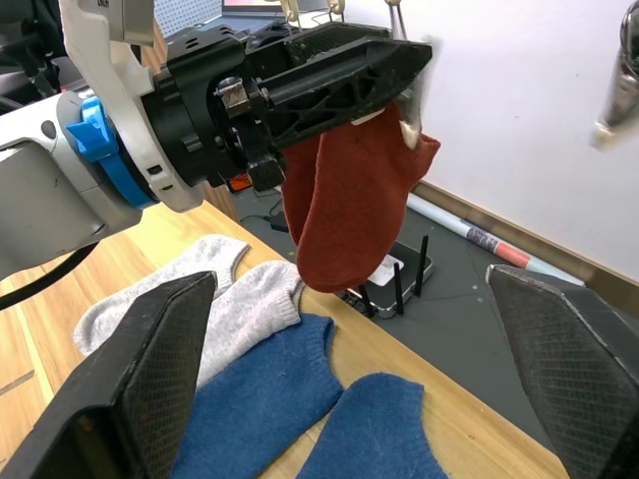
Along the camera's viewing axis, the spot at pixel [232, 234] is 45.9 centimeters out.
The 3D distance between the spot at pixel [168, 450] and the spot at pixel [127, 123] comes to 11.1 centimeters.
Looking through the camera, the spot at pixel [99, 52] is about 12.6 centimeters away.
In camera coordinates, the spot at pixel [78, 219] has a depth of 15.7 centimeters.
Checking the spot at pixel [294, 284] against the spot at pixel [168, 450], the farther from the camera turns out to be the spot at pixel [294, 284].
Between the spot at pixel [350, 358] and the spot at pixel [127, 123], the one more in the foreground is the spot at pixel [127, 123].
